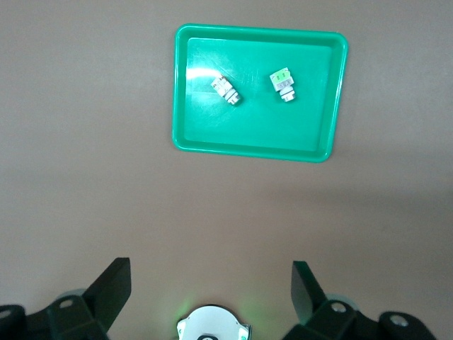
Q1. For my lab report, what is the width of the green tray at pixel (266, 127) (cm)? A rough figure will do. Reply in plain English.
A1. For the green tray at pixel (266, 127), the width is 33 centimeters.

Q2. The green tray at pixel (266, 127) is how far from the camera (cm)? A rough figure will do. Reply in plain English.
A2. The depth of the green tray at pixel (266, 127) is 59 centimeters.

